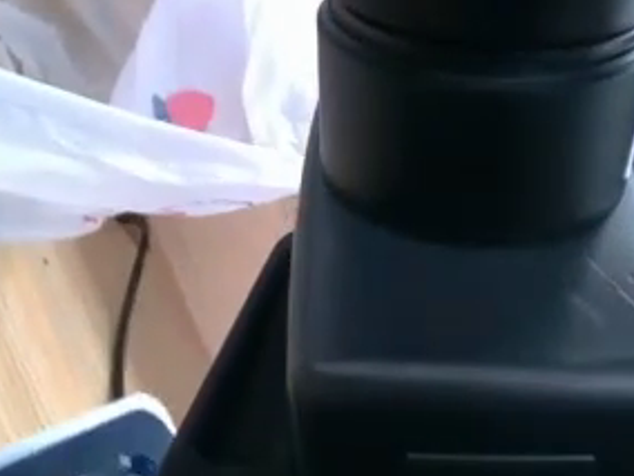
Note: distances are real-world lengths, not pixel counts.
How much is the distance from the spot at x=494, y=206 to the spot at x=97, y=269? roughly 13.2 in
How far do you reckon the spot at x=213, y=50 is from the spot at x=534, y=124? roughly 11.4 in
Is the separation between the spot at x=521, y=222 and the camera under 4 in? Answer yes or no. yes
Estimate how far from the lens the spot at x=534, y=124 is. roughly 2.4 in
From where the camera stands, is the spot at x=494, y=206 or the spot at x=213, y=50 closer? the spot at x=494, y=206
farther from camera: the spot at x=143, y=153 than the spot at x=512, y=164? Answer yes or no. yes
